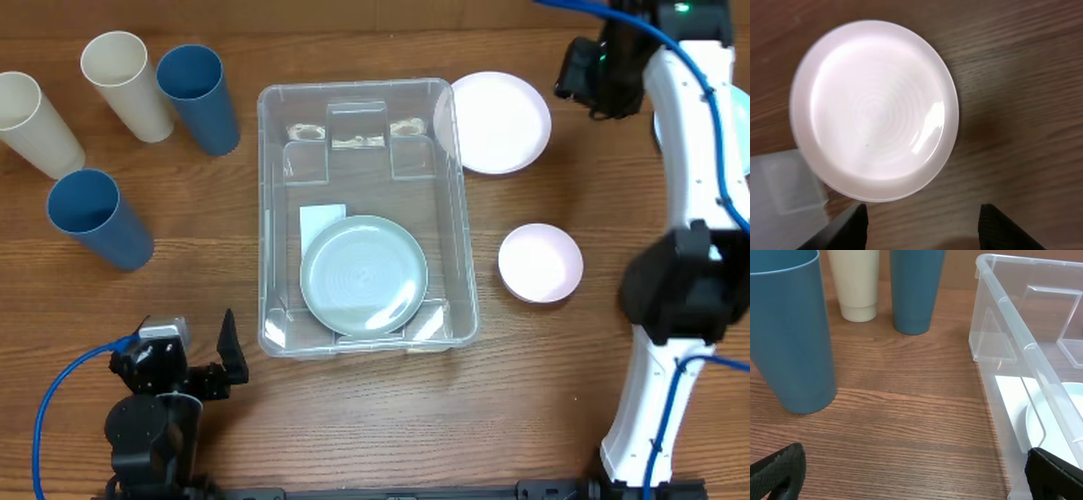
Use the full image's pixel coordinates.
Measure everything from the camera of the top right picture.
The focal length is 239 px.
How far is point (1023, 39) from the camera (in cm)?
22.2
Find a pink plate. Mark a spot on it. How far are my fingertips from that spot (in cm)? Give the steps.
Where the fingertips would meet: pixel (918, 218), depth ≈ 9.5 cm
Pink plate: pixel (874, 109), depth ≈ 26.3 cm
Forward = object depth - fingertip depth = 26.3 - 9.5 = 16.8 cm
Right of the fingertips ≈ -4.8 cm
Down from the fingertips ≈ -5.8 cm
Straight-line distance = sqrt(forward^2 + right^2 + down^2) = sqrt(16.8^2 + (-4.8)^2 + (-5.8)^2) = 18.4 cm
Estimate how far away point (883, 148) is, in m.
0.268
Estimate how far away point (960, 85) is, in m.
0.241
